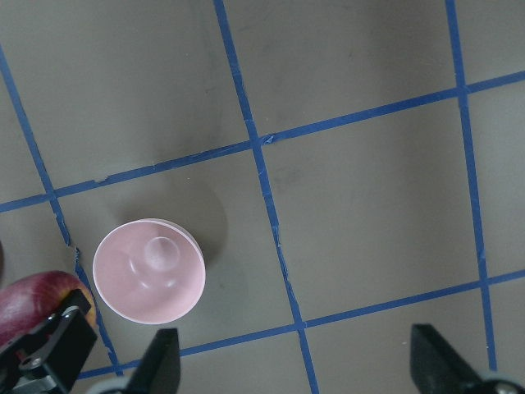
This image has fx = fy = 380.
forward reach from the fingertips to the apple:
124 millimeters
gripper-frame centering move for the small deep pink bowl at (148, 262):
left: 155 millimeters / down: 51 millimeters
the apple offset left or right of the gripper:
left: 188 millimeters
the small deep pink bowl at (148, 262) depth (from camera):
463 millimeters
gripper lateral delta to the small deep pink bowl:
left: 155 millimeters
